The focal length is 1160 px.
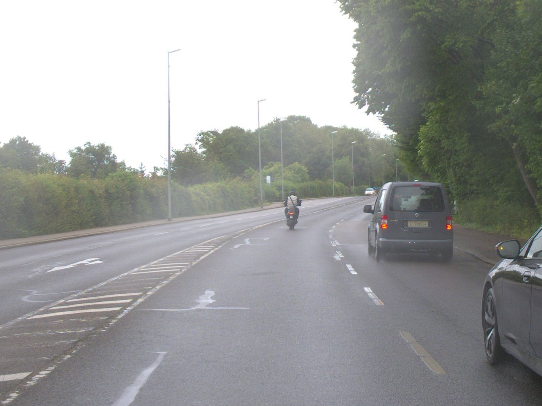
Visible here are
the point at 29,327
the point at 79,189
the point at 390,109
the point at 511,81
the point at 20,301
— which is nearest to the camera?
the point at 29,327

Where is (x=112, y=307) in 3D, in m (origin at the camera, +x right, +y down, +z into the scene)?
(-2.10, 1.38, 15.41)

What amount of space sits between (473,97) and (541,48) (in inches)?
283

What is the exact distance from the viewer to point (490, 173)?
141 feet

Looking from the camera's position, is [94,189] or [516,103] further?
[94,189]

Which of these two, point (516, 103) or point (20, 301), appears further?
point (516, 103)

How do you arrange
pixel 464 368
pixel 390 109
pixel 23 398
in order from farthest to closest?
pixel 390 109 > pixel 464 368 > pixel 23 398

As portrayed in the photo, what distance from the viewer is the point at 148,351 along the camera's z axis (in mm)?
11268

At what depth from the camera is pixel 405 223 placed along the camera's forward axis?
25.4m

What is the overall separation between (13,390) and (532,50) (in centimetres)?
2480

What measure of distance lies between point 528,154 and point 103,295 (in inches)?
887

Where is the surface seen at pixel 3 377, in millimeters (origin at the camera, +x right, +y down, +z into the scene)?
(-2204, 1433, 9608)

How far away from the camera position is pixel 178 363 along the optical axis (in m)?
10.5

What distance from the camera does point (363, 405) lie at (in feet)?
27.9

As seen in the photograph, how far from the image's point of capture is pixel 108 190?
58323 mm

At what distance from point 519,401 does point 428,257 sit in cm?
1678

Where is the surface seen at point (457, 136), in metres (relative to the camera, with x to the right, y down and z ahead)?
(7.21, -2.54, 44.81)

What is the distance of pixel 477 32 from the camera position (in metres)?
33.3

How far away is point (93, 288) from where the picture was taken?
18775mm

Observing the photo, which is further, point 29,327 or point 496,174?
point 496,174

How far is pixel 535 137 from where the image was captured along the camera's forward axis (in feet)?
100

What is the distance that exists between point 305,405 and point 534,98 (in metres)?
21.3

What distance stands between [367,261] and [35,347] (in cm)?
1525
